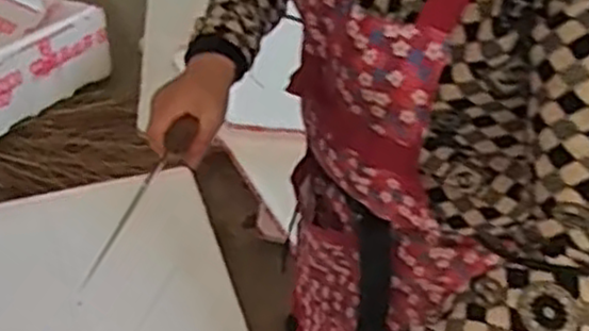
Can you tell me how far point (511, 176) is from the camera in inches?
27.06

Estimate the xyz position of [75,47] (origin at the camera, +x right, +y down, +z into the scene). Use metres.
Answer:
(-0.501, -0.270, 1.776)

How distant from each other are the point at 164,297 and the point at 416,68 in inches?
41.15

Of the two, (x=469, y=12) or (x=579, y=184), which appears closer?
(x=579, y=184)

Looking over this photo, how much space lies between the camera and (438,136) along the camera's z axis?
0.64m

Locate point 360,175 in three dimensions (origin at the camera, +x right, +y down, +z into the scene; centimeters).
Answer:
(5.9, 0.9, 73.0)

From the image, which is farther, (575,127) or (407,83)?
(407,83)

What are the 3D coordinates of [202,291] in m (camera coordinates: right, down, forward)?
(-0.181, 0.247, 1.555)

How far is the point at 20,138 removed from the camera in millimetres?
1661

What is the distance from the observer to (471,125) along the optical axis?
632mm

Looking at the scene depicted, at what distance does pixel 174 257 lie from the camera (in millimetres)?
1564

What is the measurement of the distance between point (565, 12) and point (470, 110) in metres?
0.12

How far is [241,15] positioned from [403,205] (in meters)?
0.26

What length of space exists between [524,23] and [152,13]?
147.8cm

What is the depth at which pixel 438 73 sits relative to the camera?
23.78 inches

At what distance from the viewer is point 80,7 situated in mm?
1870

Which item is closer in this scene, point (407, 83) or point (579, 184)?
point (579, 184)

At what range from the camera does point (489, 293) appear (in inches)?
21.14

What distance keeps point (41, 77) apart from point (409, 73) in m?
1.27

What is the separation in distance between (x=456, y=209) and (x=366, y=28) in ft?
0.64

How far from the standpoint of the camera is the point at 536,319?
0.52 meters
